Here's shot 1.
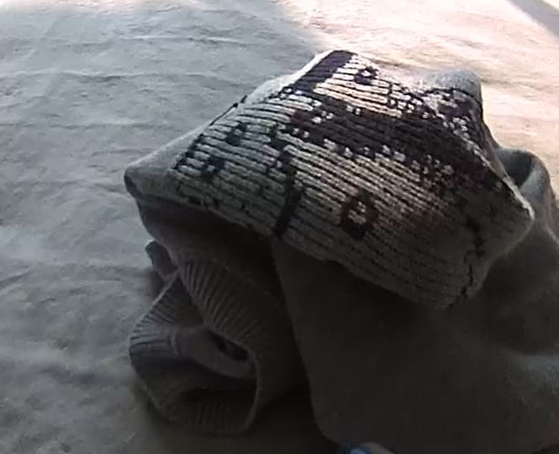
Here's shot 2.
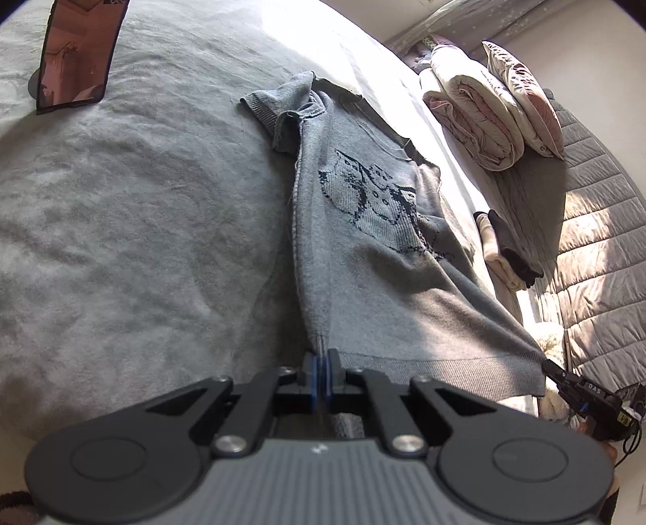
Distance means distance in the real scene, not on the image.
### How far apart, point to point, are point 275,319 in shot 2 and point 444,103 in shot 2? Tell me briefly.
About 45.1 inches apart.

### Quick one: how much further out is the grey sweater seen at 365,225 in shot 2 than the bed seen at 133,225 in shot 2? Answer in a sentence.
The grey sweater seen at 365,225 in shot 2 sits 6.5 inches further back.

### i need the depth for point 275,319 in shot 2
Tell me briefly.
9.2 inches or so.

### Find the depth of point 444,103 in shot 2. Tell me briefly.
37.2 inches from the camera.

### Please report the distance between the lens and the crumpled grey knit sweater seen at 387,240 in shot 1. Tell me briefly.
Around 7.5 inches.

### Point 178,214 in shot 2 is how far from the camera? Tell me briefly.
Maybe 8.4 inches.

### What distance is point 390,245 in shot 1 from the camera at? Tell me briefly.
7.5 inches or so.

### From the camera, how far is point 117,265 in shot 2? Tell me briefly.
Approximately 6.6 inches.

